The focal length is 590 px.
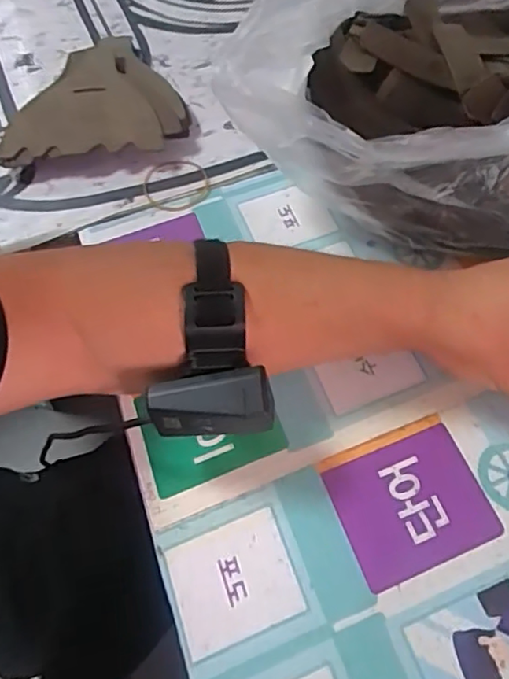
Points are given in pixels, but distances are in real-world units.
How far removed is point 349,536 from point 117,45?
0.520 m

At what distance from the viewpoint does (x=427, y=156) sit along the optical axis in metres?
0.380

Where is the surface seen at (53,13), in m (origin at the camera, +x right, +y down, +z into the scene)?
(-0.239, -0.388, 0.675)

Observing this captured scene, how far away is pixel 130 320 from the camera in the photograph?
13.51 inches

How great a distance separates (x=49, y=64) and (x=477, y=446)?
57.5 cm

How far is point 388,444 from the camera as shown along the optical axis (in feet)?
1.254

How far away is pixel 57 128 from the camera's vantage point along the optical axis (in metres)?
0.520

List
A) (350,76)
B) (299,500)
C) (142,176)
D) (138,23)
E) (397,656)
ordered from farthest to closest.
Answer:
(138,23) → (142,176) → (350,76) → (299,500) → (397,656)

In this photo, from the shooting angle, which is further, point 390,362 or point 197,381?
point 390,362

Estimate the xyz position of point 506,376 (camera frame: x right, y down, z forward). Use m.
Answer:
(0.146, 0.021, 0.338)

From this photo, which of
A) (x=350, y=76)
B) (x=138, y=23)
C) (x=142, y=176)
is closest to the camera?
(x=350, y=76)

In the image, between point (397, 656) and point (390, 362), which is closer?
point (397, 656)

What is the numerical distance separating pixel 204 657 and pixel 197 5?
25.55 inches

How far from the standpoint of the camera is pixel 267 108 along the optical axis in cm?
38.4

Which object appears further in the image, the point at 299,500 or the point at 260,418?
the point at 299,500

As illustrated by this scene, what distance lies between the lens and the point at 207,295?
350 millimetres

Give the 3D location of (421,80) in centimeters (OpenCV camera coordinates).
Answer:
(14.0, -21.6, 46.5)

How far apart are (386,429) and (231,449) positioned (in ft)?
0.333

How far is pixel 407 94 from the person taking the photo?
1.512 feet

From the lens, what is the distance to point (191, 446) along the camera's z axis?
39.4 cm

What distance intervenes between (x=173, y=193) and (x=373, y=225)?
18.3cm

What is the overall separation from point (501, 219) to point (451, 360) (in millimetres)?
119

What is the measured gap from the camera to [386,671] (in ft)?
1.072
